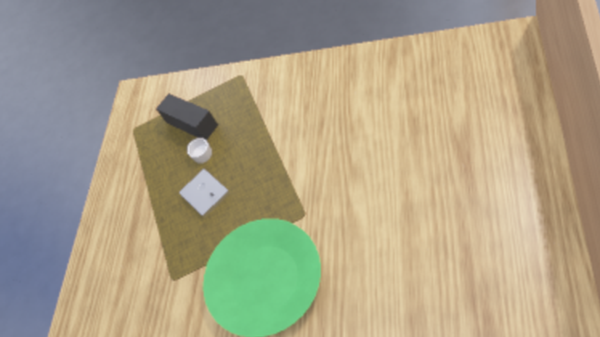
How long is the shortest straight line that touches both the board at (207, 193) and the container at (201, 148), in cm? 2.6 cm.
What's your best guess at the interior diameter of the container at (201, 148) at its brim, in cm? 4.3 cm.
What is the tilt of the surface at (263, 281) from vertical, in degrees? 90°.
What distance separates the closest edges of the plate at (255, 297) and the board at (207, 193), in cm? 8.7 cm.
